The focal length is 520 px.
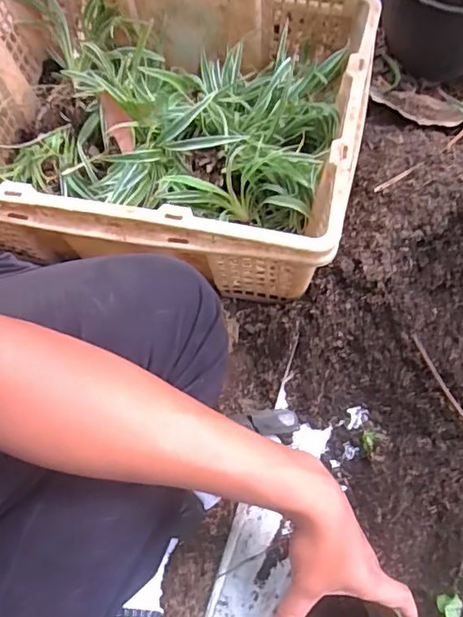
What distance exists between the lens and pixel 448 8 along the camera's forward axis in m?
0.658

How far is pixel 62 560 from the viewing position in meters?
0.398

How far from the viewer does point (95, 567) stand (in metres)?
0.408

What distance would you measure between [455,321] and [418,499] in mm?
204

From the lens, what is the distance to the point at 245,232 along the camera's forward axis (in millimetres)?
499

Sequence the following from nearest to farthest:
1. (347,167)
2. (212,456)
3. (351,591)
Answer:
(212,456) → (351,591) → (347,167)

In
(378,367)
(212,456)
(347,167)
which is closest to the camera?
(212,456)

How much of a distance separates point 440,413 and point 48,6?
2.329ft

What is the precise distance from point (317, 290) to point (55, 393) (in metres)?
0.362

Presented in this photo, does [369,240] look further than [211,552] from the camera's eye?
Yes

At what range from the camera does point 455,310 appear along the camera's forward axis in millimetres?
590

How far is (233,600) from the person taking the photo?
1.744ft

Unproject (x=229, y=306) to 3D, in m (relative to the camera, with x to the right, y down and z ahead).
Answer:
(-0.001, -0.001, 0.681)

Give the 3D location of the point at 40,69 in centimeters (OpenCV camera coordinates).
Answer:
(-26.8, -33.6, 79.0)

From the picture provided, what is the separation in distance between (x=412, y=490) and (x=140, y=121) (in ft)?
1.701

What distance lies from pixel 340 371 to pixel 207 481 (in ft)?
0.953

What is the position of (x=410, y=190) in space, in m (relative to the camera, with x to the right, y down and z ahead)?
(0.215, -0.139, 0.631)

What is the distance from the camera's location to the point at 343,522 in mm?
410

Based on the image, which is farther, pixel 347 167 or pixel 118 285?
pixel 347 167

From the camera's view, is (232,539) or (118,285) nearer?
(118,285)

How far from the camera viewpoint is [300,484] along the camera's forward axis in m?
0.397

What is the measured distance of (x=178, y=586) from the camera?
543mm

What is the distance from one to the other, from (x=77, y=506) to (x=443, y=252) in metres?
0.473
